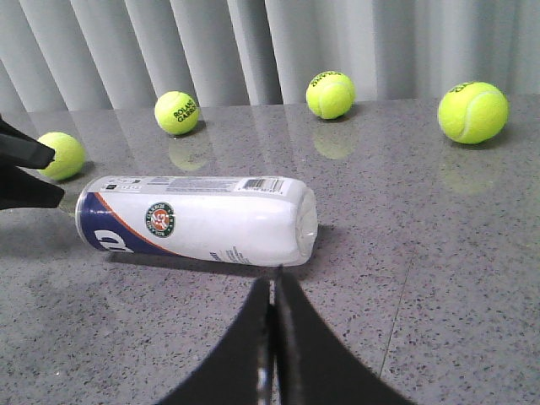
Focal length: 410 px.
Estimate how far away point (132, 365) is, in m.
0.293
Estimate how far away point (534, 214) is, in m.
0.346
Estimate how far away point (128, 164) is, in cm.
60.5
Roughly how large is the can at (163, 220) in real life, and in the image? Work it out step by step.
Actual size ≈ 21.5 cm
Endpoints: (76, 220), (316, 221)
Size in the image = √((316 − 76)² + (221 − 220)²) = 240 px
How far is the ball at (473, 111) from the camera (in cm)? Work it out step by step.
Actual size ≈ 6.5 cm
Endpoints: (473, 82), (473, 143)
Size in the image = 143 − 82 = 61 px
Distance = focal length × actual size ÷ size in the image = 410 × 6.5 ÷ 61 = 43.7 cm
